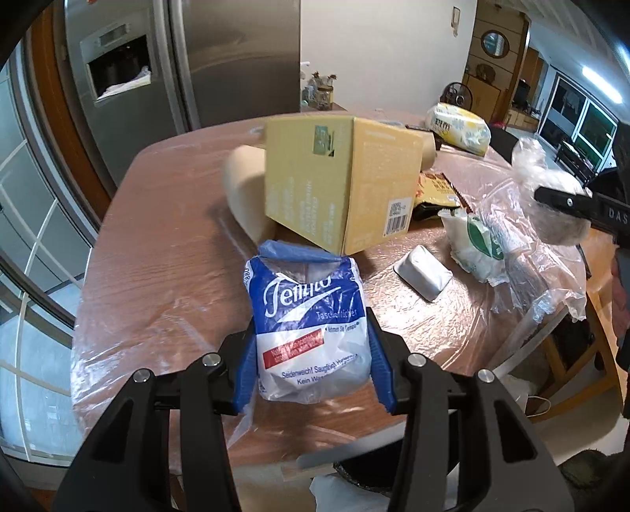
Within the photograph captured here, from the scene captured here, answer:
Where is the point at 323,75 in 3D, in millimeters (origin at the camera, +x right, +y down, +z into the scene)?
(77, -1171, 1228)

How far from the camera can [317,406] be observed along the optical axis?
12.5 centimetres

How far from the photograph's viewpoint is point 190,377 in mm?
65

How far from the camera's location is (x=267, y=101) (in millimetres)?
770

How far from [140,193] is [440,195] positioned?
35.1 cm

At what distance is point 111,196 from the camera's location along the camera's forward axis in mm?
795

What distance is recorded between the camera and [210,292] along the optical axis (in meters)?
0.172

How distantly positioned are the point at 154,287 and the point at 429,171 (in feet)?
1.108

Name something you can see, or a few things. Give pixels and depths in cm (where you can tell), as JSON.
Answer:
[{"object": "yellow carton", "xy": [339, 185], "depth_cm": 11.3}, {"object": "dark bin", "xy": [370, 469]}, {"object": "small silver tray", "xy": [423, 272], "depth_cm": 17.3}]

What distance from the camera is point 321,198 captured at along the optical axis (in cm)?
12.4

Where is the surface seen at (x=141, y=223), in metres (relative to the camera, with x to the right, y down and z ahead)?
(-0.187, -0.038, 0.214)

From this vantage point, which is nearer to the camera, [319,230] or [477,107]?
[319,230]

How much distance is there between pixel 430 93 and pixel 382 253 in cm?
216.8

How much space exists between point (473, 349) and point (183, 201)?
306mm

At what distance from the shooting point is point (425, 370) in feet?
0.226

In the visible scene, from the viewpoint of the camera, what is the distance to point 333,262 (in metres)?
0.113

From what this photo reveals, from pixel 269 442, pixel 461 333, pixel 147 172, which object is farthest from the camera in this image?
pixel 147 172

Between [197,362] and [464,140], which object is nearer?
[197,362]
